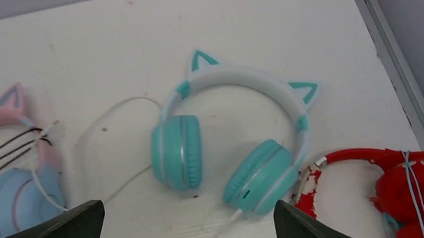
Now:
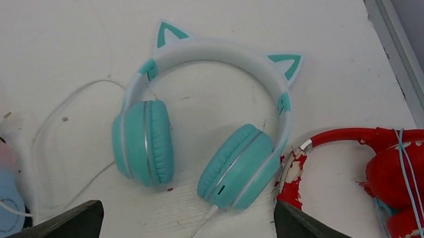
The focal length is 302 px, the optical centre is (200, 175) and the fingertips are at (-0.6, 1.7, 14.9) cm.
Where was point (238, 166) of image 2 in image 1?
[262, 174]
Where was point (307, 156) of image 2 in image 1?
[321, 172]
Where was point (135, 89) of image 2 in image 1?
[171, 105]
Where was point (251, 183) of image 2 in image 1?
[272, 191]
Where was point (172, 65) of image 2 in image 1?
[203, 87]
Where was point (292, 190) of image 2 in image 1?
[308, 201]
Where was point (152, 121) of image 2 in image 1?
[187, 132]
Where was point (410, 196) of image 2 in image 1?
[416, 209]
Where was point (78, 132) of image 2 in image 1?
[115, 141]
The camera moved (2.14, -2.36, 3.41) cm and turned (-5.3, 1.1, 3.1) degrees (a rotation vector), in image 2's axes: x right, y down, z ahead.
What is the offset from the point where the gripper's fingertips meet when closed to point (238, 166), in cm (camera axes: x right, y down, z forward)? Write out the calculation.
In image 1: (262, 174)
Lens distortion: small
Without the rotation = (262, 174) rotated by (5.3, -1.1, -3.1) degrees = (255, 143)
Shift in y = 143 − 166 = -23 px
Pixels from centre = 143 − 175 = -32 px
Depth = (focal length × move down − pixels from centre × move ahead) / shift = (302 × (-2.36) − (-32) × 3.41) / (-23) = (-712.72 − (-109.12)) / (-23) = -603.6 / (-23) = 26.2 cm
Right of the camera = (x − centre x) × depth / focal length = (238 − 200) × 26.2 / 302 = 3.3 cm
Down from the camera = (y − centre y) × depth / focal length = (166 − 175) × 26.2 / 302 = -0.8 cm
Offset = (right, down, depth) − fingertips = (3.3, -0.8, 26.2) − (-0.6, 1.7, 14.9) = (3.9, -2.5, 11.3) cm
Between the fingers? no
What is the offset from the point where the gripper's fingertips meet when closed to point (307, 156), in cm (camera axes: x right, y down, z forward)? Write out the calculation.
In image 1: (321, 172)
Lens distortion: small
Without the rotation = (321, 172) rotated by (5.3, -1.1, -3.1) degrees = (314, 138)
Shift in y = 138 − 156 = -18 px
Pixels from centre = 138 − 175 = -37 px
Depth = (focal length × move down − pixels from centre × move ahead) / shift = (302 × (-2.36) − (-37) × 3.41) / (-18) = (-712.72 − (-126.17)) / (-18) = -586.55 / (-18) = 32.6 cm
Right of the camera = (x − centre x) × depth / focal length = (307 − 200) × 32.6 / 302 = 11.6 cm
Down from the camera = (y − centre y) × depth / focal length = (156 − 175) × 32.6 / 302 = -2.1 cm
Offset = (right, down, depth) − fingertips = (11.6, -2.1, 32.6) − (-0.6, 1.7, 14.9) = (12.2, -3.8, 17.7) cm
Between the fingers? no
